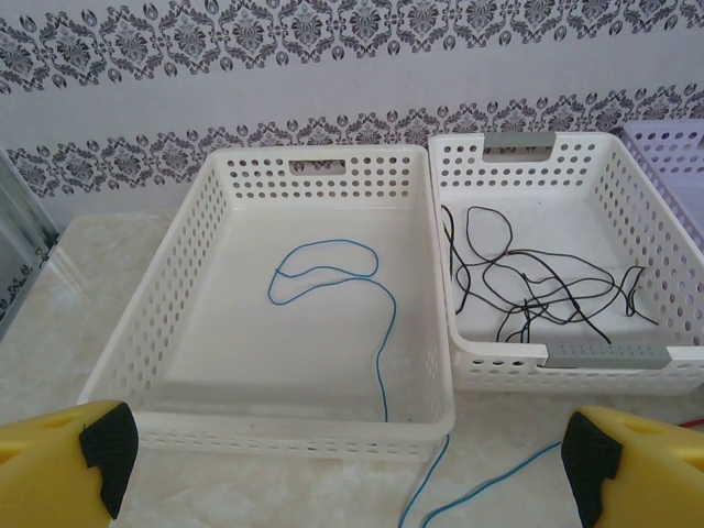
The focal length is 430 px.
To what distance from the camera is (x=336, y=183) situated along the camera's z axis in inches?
20.61

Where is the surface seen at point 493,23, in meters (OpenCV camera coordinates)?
(0.155, -0.254, 0.447)

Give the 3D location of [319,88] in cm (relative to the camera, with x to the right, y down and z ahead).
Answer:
(-2.8, -20.1, 48.4)

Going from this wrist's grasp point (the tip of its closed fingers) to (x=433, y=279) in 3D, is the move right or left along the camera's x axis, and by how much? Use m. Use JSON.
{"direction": "right", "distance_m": 0.072}

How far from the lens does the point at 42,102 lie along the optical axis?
0.471 m

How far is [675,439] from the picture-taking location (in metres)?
0.074

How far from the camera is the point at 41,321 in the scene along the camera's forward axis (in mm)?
454

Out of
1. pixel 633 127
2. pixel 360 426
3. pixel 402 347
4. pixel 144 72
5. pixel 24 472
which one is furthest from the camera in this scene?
pixel 633 127

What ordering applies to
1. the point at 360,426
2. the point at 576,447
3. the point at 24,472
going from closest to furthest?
the point at 24,472 < the point at 576,447 < the point at 360,426

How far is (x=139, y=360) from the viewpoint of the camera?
1.166ft

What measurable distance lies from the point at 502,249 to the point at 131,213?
1.549 feet

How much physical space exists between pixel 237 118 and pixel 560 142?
14.63 inches

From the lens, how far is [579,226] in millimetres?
494

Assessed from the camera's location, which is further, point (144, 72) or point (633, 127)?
point (633, 127)

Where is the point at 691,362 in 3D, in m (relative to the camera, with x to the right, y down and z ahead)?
(0.235, 0.064, 0.290)

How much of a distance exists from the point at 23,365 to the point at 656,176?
650 millimetres

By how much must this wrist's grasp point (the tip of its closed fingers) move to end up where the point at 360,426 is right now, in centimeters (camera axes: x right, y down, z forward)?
(0.9, 6.5, 17.6)

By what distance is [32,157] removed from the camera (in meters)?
0.516

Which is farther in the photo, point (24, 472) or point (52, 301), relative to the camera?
point (52, 301)

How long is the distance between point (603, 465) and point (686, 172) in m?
0.595

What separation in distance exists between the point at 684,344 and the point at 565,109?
0.995 feet

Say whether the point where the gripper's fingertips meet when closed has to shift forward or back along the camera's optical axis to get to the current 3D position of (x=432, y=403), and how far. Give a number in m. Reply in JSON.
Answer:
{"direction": "forward", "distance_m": 0.224}

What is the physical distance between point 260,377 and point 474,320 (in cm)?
20.8

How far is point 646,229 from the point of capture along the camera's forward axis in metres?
0.418

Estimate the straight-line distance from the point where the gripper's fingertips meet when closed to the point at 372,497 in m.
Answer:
0.259

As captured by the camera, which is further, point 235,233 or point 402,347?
point 235,233

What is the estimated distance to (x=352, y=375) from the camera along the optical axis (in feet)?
1.255
